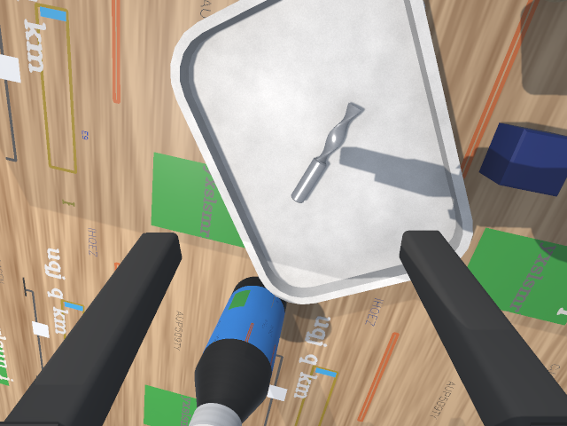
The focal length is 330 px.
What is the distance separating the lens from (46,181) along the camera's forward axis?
0.30 m

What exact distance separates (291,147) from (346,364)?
21.6 centimetres

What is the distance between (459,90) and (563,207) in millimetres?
117

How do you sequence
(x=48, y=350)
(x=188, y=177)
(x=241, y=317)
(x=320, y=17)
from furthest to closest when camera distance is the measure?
(x=48, y=350) → (x=188, y=177) → (x=241, y=317) → (x=320, y=17)

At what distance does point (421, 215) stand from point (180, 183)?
0.20m

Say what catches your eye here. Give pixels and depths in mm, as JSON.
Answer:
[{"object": "bottle", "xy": [238, 357], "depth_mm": 214}, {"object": "cube", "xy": [526, 159], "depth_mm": 201}, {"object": "tray", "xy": [283, 118], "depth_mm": 244}]

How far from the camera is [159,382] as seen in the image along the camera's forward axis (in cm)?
37.0

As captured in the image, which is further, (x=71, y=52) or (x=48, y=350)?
(x=48, y=350)

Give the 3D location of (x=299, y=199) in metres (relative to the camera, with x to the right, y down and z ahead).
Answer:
(0.013, -0.010, 0.254)

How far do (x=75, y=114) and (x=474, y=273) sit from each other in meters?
0.35

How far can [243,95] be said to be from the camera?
9.55 inches

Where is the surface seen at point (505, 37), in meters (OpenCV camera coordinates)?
(0.140, -0.111, 0.210)

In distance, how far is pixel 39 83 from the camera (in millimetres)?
265

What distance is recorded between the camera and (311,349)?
1.059 ft

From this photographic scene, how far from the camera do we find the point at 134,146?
10.73 inches

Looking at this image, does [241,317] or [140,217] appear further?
[140,217]

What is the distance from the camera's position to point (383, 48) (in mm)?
219

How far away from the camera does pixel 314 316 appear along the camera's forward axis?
30.8cm
